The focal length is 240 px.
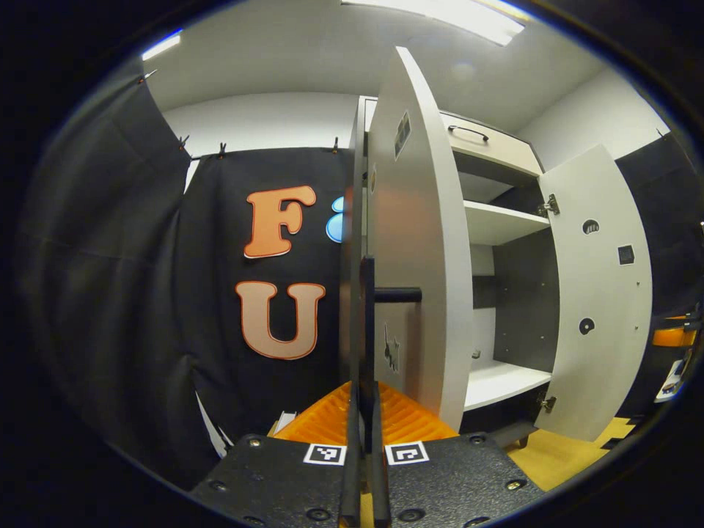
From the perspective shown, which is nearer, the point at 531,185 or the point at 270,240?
the point at 531,185

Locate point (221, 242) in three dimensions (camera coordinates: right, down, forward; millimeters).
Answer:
(-122, -23, 193)

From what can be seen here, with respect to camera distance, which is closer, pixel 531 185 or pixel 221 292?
pixel 531 185

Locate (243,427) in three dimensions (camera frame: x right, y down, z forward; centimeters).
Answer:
(-11.3, 18.5, 16.3)

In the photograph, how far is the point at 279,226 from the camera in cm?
20.4

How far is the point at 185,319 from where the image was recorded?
0.172 meters

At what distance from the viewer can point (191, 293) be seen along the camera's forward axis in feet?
0.584

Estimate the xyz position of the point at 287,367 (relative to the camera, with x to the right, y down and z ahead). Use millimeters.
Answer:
(-58, 103, 183)

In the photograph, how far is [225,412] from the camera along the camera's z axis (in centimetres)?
16.3

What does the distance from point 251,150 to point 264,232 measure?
117mm

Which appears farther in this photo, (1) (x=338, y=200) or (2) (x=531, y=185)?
(1) (x=338, y=200)

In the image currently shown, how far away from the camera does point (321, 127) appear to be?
0.239 metres

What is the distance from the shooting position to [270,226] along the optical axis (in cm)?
20.2

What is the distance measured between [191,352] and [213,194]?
0.175 m

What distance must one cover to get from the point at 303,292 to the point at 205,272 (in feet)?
0.315

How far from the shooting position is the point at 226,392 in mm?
169

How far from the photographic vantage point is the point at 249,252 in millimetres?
196

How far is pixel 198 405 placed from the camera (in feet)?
0.509

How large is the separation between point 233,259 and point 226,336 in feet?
0.263

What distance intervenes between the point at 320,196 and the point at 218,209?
0.336 feet

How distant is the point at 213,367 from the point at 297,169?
0.765ft
